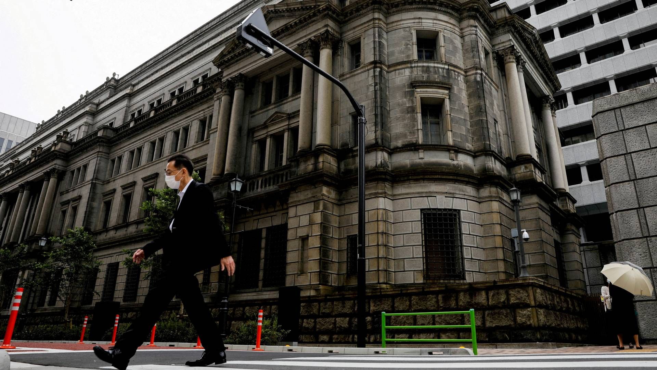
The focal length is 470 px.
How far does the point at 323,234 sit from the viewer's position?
20.4 meters

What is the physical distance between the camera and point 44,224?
4250 cm

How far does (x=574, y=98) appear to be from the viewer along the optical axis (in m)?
45.9

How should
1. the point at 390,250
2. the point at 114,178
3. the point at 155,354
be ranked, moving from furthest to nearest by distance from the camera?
1. the point at 114,178
2. the point at 390,250
3. the point at 155,354

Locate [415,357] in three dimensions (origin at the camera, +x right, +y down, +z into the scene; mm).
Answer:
(1549, 3046, 8281)

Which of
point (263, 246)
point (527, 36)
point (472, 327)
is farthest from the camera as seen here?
point (527, 36)

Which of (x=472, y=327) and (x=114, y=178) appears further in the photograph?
(x=114, y=178)

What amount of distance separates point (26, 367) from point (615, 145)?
40.4 feet

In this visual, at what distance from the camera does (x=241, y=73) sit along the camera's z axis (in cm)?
2881

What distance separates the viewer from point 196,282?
180 inches

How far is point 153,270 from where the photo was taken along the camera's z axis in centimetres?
2425

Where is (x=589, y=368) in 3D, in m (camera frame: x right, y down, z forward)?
(2.33, 1.64, 4.18)

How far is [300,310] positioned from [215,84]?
60.5 feet

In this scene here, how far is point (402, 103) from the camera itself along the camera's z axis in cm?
2227

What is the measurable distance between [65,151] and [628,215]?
1857 inches

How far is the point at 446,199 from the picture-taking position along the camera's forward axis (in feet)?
66.6

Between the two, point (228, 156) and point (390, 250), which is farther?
point (228, 156)

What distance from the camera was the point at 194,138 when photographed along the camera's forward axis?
33562 millimetres

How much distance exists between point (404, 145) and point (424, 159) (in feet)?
3.56

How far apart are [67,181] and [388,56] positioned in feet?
115

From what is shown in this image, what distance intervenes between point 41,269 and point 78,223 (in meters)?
6.16

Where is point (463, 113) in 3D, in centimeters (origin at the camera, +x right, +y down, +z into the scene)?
(652, -343, 2259)

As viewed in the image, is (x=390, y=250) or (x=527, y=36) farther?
(x=527, y=36)
